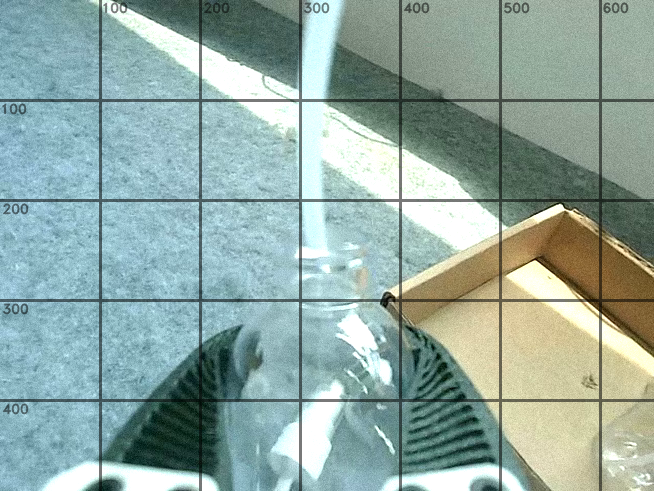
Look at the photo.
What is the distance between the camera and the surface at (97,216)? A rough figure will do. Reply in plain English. Looks like 27 cm.
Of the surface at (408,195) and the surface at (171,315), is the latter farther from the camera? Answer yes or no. No
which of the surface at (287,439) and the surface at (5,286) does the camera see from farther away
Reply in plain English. The surface at (5,286) is more distant.
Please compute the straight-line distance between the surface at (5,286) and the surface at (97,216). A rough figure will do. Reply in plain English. 6 cm
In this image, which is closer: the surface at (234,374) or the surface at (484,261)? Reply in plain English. The nearer one is the surface at (234,374).
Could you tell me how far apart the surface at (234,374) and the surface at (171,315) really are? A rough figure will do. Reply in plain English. 15 cm or so.
